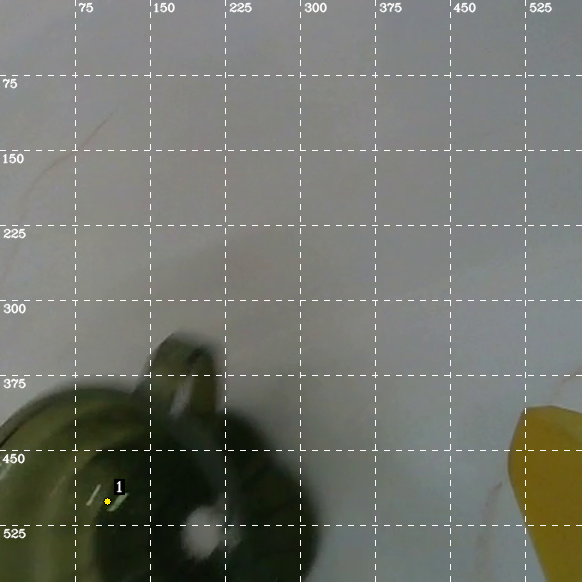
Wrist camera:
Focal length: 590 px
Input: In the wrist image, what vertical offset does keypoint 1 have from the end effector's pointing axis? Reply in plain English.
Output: Keypoint 1 is 113 mm down.
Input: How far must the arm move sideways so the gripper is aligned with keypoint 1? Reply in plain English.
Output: From here, 39 mm to the left.
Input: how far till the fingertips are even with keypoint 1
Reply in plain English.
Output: It's 75 mm.
